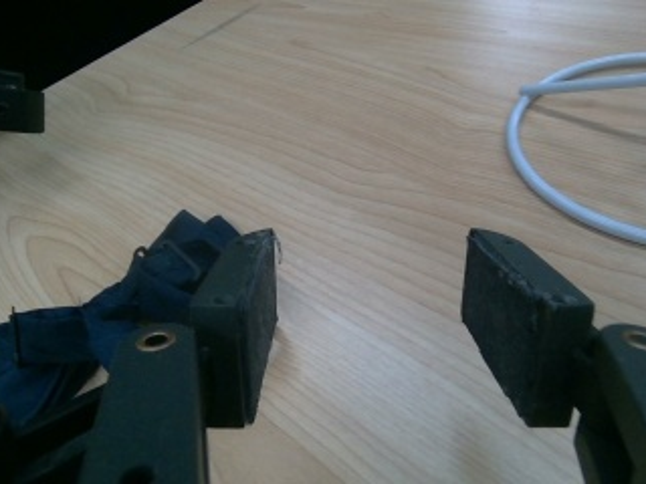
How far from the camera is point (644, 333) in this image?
6.6 centimetres

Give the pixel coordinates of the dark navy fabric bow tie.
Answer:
[101,307]

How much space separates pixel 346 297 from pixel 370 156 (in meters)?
0.086

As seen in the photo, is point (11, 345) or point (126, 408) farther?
point (11, 345)

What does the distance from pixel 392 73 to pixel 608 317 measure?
191 millimetres

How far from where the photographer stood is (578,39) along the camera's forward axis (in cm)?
25.6

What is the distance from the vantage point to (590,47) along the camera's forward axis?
0.815 ft

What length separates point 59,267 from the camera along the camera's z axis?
216mm

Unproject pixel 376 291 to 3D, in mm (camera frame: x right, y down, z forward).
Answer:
(21, 19, 168)

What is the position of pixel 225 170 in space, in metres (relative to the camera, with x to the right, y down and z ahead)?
(-0.053, -0.039, 0.240)

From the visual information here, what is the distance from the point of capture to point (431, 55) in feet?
0.911

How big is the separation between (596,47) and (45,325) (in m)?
0.304

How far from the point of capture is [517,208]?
0.181m

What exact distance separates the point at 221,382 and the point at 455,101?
0.214m

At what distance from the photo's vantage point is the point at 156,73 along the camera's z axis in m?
0.344

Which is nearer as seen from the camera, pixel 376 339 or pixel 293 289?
pixel 376 339

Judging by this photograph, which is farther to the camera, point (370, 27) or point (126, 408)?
point (370, 27)

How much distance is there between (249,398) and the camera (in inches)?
2.97
